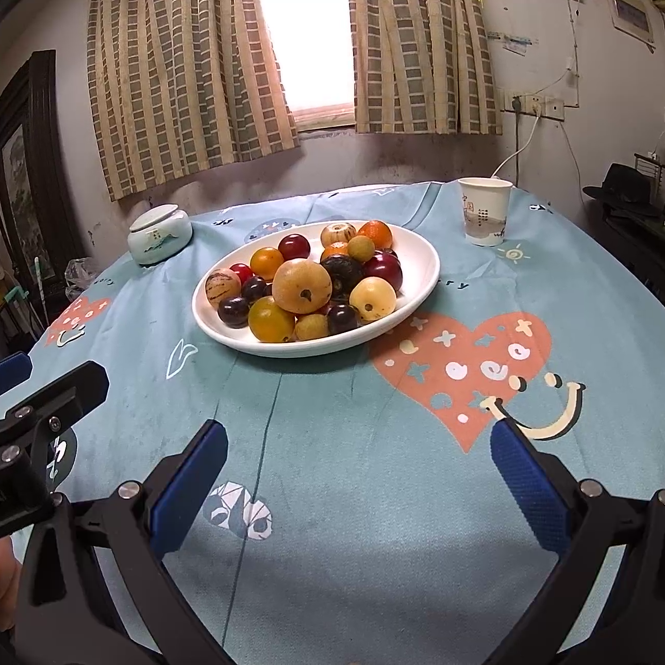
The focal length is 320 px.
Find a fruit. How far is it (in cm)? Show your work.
Position in the image: (308, 284)
Edge pixels: (274, 275), (329, 298)
Size in pixels = √((329 − 274)² + (298 − 275)²) = 60 px
Real size ≈ 4.6 cm
Depth = focal length × real size ÷ size in pixels = 320 × 4.6 ÷ 60 = 24.5 cm
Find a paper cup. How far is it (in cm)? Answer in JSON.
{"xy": [483, 212], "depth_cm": 35.5}
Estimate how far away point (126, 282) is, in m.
0.458
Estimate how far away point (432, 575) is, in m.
0.120
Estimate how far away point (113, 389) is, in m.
0.245
